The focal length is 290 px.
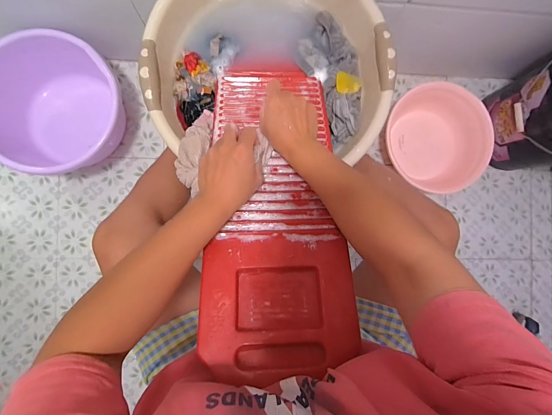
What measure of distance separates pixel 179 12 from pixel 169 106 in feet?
0.52

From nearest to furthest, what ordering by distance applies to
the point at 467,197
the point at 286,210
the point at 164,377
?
the point at 164,377
the point at 286,210
the point at 467,197

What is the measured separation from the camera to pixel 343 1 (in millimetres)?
528

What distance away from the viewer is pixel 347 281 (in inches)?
14.70

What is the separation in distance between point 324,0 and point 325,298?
53.8 cm

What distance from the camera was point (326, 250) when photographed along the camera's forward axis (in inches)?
15.35

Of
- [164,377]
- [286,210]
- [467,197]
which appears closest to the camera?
[164,377]

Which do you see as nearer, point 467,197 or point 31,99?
point 31,99

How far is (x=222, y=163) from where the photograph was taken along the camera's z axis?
0.37 metres

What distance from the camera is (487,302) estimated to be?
0.836 feet

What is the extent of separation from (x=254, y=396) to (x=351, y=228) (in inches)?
8.17

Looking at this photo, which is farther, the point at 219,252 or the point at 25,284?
the point at 25,284

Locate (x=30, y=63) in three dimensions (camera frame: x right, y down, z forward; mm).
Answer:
(-659, -385, 773)

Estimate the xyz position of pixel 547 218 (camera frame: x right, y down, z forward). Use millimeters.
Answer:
(926, 36, 981)

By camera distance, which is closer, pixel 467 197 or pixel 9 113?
pixel 9 113

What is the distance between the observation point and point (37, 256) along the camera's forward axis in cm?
86.9

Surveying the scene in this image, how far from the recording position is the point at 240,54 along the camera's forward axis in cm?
54.6

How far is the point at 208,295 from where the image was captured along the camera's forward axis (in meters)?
0.36

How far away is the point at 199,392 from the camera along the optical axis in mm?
271

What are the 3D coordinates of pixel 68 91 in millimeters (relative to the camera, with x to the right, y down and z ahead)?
(-619, -344, 857)

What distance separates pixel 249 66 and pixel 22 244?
867 millimetres

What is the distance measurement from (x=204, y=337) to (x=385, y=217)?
0.824 feet

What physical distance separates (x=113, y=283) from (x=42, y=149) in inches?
30.80
